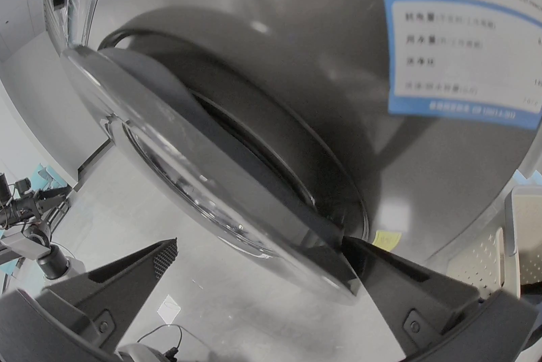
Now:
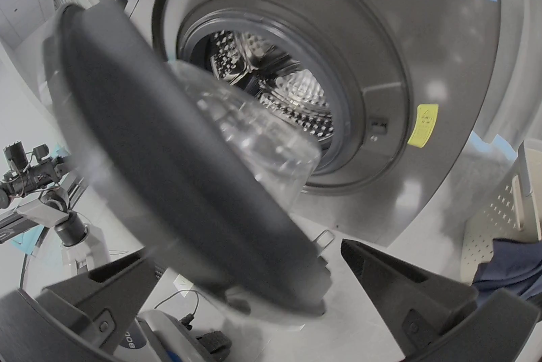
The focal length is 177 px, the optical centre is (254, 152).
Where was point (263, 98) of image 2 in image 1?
hidden
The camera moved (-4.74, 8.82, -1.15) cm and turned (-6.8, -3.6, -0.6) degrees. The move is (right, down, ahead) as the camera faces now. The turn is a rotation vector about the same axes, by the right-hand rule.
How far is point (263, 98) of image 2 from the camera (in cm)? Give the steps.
Match in image 1: hidden, so can't triangulate
Depth by eye ≈ 62.9 cm
